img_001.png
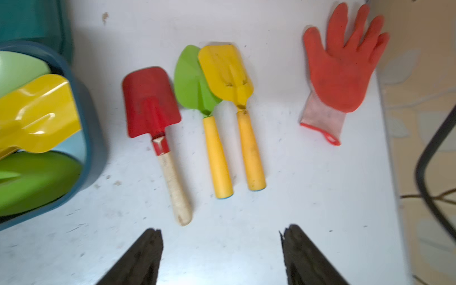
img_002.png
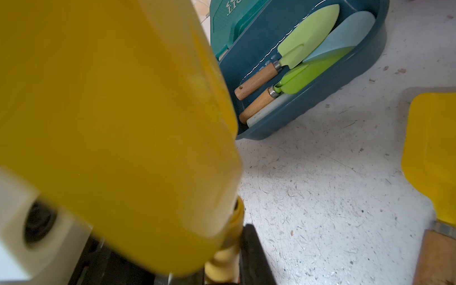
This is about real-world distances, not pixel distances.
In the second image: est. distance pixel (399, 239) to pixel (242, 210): 8 in.
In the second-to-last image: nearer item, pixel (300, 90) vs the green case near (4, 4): The green case near (4, 4).
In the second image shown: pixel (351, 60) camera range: 8 in.
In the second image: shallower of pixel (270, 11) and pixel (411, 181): Pixel (411, 181).
